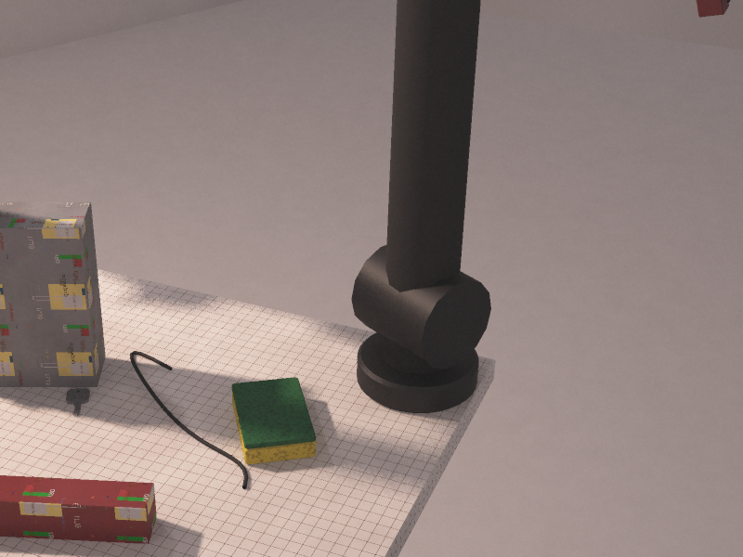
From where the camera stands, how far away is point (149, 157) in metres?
4.12

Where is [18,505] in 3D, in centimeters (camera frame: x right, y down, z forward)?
(-32.9, 21.1, 114.2)

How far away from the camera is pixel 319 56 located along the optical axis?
5.05m

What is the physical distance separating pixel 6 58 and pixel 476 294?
13.209 ft

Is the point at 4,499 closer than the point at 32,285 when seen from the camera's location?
Yes

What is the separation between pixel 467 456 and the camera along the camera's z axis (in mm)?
2752

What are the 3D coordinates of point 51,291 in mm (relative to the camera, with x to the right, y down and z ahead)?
(-343, 13, 1316)

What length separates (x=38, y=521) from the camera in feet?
3.77

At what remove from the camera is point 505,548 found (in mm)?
2492

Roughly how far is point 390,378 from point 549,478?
1.43 metres

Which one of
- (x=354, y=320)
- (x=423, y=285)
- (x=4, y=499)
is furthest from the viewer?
(x=354, y=320)

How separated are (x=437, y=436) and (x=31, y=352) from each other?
457 mm

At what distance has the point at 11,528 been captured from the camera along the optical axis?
45.52 inches

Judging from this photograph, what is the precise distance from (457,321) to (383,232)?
7.800ft

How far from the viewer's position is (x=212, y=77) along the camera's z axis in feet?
15.75

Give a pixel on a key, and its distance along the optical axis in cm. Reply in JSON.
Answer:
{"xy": [77, 398], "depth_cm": 135.4}

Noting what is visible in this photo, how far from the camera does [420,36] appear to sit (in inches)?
46.23

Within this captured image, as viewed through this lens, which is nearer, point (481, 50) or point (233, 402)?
point (233, 402)
